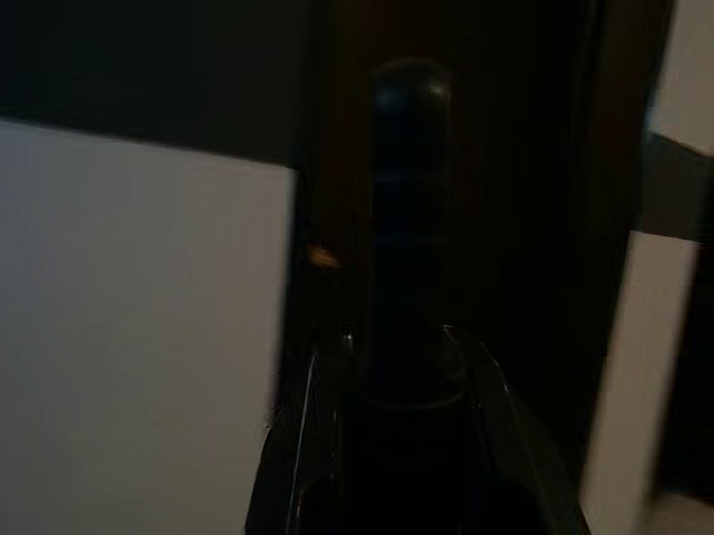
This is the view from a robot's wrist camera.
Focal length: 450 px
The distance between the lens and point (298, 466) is 6.4 cm.
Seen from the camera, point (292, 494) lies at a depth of 6.1 cm.
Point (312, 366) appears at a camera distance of 8.4 cm.
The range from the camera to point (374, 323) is 7.3 cm.
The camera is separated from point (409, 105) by 6.8 cm.
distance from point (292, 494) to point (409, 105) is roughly 5.8 cm
